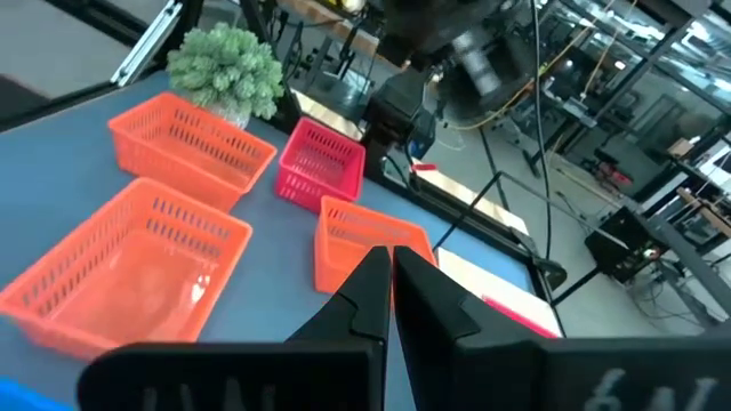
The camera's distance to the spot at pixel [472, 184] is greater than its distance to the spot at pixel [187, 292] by 102 inches.
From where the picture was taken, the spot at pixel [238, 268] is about 15 inches away.
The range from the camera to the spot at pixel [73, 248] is 10 inches.
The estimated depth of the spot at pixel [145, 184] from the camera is 13 inches.
